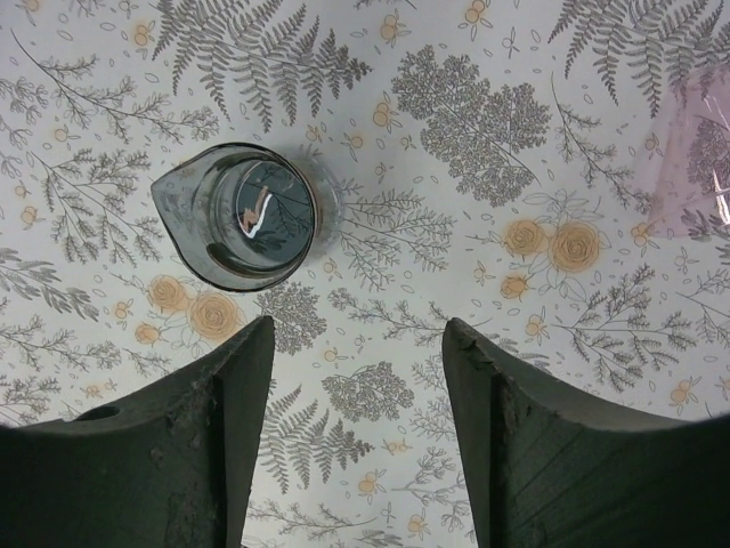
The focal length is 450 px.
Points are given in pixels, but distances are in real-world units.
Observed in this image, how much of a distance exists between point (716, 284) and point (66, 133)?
517 millimetres

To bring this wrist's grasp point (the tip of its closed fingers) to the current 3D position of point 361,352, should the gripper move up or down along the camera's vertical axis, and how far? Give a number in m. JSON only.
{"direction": "down", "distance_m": 0.044}

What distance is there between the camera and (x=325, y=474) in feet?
1.252

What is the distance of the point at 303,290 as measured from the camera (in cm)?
35.3

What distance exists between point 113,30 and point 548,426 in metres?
0.382

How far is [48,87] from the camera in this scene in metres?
0.326

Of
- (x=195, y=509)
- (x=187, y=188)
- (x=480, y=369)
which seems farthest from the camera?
(x=187, y=188)

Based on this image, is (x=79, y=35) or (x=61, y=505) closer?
(x=61, y=505)

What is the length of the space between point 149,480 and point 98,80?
353 millimetres

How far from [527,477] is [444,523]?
36.7 centimetres

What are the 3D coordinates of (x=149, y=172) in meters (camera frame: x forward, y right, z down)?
(0.336, -0.161, -0.078)

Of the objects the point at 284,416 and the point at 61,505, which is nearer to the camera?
the point at 61,505

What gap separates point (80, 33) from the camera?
0.319 m

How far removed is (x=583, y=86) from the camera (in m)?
0.324

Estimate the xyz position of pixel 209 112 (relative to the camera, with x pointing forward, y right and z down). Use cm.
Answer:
(32.9, -11.4, -12.1)

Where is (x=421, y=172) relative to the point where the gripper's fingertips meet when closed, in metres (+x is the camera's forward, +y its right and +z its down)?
(0.187, 0.046, -0.095)

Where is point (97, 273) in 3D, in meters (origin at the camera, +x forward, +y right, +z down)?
(0.351, -0.210, -0.002)

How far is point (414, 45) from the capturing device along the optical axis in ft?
1.049

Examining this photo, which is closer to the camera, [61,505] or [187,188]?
[61,505]

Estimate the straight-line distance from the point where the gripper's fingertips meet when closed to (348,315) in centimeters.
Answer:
20.8

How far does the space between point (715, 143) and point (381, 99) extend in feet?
0.828

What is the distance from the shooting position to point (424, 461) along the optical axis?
0.380 meters

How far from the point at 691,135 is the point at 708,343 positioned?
16.6 cm

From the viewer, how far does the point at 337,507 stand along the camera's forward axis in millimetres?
387

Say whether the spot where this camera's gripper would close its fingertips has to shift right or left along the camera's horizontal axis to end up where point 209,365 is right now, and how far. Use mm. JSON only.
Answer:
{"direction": "left", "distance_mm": 33}

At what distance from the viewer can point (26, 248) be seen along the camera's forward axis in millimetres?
347

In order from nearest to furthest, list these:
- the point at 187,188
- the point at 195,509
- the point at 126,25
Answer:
1. the point at 195,509
2. the point at 187,188
3. the point at 126,25
